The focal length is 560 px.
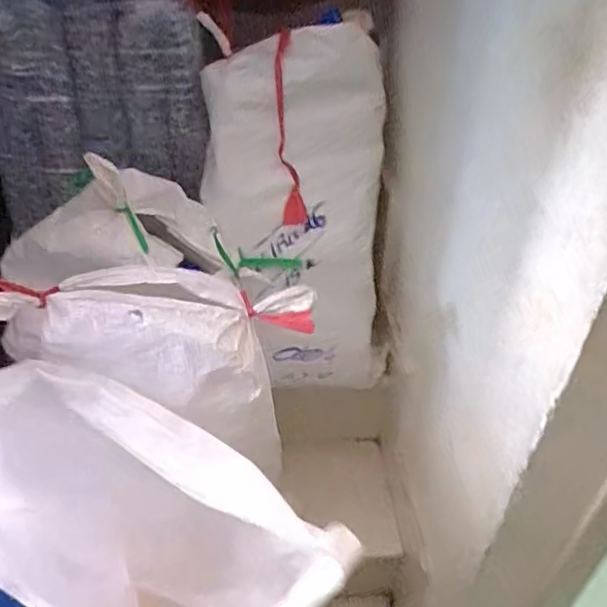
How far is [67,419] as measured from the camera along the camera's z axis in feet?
2.017

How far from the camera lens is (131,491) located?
1.934 feet

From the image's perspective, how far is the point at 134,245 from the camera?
0.721 m

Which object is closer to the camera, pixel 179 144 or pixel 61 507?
pixel 61 507

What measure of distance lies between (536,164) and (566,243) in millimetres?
99

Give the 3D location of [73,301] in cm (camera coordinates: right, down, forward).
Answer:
(-24.6, -0.2, 60.5)

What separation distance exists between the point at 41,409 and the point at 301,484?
661 millimetres

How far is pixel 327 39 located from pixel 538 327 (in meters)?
0.583

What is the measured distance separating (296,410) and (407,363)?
0.266 m

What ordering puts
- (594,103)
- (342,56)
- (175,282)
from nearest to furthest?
(594,103)
(175,282)
(342,56)

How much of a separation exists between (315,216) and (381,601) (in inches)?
28.80

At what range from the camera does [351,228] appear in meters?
0.895

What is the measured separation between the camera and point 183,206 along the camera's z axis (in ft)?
2.807

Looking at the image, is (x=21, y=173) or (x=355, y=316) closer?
(x=355, y=316)

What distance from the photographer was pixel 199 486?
1.923 feet

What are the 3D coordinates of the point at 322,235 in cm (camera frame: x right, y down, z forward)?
(3.0, -10.7, 89.3)

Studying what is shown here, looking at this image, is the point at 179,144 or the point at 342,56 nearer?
the point at 342,56

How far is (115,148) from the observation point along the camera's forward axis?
1.004 metres

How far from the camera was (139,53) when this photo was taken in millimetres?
865

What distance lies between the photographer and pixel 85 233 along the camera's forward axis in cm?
71.2

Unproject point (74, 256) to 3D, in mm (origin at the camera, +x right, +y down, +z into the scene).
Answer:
(-298, -61, 736)

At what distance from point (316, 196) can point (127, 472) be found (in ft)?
1.633

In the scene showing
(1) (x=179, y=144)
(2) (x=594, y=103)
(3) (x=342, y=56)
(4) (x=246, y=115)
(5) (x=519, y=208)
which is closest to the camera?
(2) (x=594, y=103)
